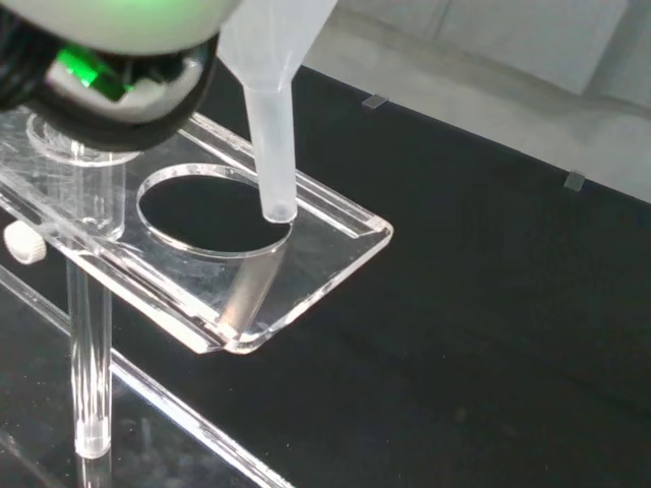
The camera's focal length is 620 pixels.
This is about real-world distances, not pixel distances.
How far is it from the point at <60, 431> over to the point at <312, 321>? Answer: About 6.7 inches
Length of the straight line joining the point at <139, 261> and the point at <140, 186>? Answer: About 1.3 inches
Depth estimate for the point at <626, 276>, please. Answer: About 22.0 inches
